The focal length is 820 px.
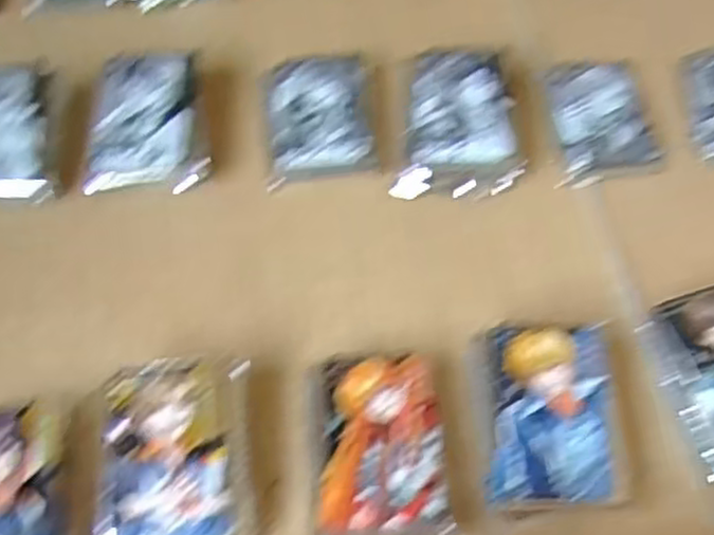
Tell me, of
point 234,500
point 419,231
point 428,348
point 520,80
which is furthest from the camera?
point 520,80

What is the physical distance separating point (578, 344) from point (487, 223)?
0.104m

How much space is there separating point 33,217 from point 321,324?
0.595 ft

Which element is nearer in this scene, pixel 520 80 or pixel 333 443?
pixel 333 443

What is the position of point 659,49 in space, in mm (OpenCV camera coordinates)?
(199, -143, 533)

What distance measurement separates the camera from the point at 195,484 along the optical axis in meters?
0.361

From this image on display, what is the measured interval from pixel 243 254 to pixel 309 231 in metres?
0.040

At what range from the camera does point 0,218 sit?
474 mm

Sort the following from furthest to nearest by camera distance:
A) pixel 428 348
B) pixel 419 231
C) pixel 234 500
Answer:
1. pixel 419 231
2. pixel 428 348
3. pixel 234 500

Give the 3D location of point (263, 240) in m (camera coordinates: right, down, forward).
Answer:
(-0.053, -0.015, 0.467)

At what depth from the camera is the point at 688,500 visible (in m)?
0.374

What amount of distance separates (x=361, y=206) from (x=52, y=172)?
18.0 cm

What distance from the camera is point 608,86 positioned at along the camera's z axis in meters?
0.513

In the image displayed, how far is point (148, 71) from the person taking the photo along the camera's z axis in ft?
1.642

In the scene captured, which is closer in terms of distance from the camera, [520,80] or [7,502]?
[7,502]

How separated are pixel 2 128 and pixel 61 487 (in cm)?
22.4

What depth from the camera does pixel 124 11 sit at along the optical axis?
1.883ft

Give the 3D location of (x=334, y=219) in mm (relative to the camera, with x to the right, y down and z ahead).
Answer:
(-13, -28, 473)

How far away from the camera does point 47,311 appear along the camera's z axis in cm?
44.3

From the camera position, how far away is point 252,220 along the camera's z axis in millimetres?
473

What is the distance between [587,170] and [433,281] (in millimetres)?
121

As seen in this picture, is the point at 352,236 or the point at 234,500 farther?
the point at 352,236

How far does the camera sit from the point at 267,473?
0.387m
